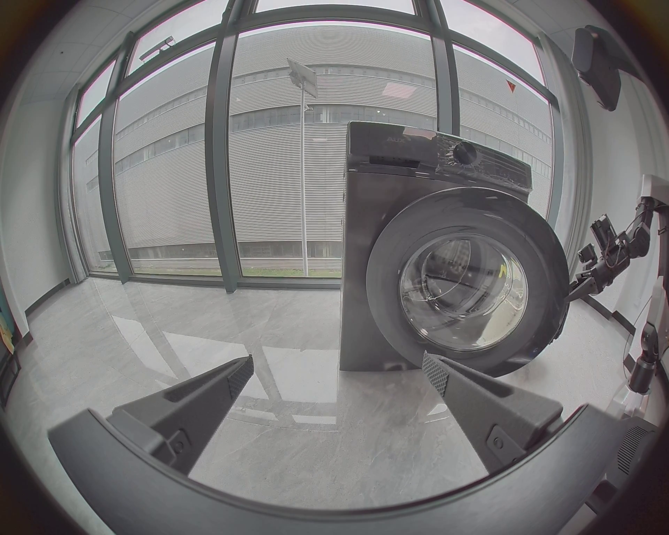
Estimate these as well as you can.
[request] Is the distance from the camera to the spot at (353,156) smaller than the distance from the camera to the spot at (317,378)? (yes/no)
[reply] Yes
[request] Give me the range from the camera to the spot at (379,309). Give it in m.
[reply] 0.526 meters
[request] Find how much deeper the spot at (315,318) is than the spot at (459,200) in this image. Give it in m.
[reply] 0.620 meters
